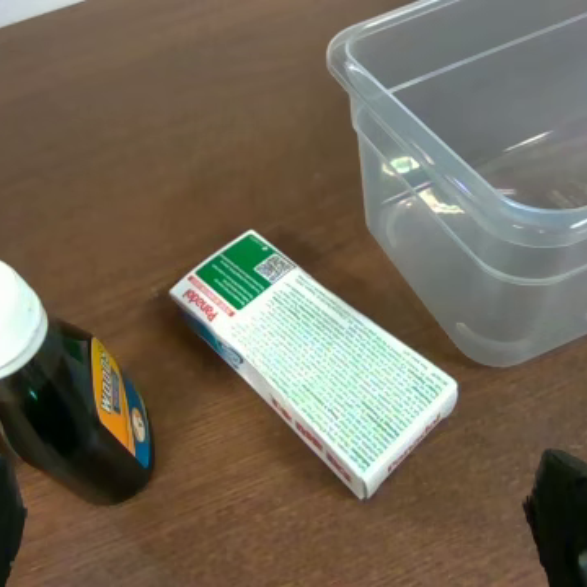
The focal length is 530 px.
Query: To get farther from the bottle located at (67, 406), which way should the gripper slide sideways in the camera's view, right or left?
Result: Right.
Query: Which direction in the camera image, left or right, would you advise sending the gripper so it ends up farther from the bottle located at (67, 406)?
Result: Right.
